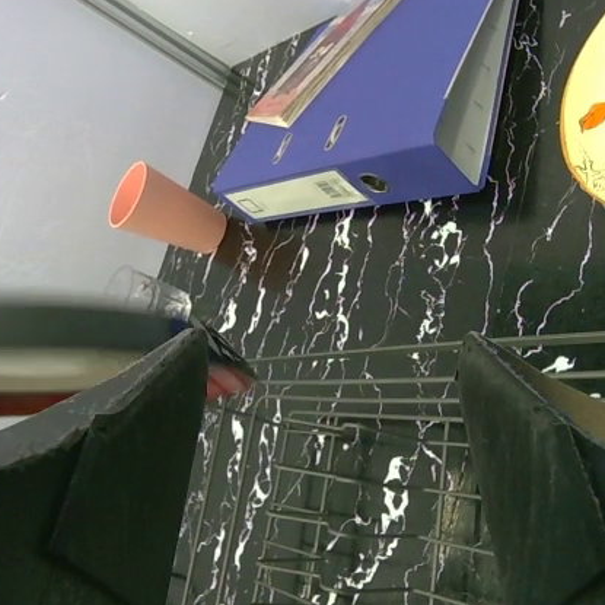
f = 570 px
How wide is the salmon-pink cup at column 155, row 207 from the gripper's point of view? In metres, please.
0.072 metres.
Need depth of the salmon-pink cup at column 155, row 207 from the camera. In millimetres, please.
673 millimetres.
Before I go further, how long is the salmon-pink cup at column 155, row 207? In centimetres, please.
14.5 centimetres.
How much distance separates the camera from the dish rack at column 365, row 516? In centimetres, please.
42.7 centimetres.
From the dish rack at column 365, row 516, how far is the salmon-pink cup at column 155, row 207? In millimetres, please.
427 millimetres.
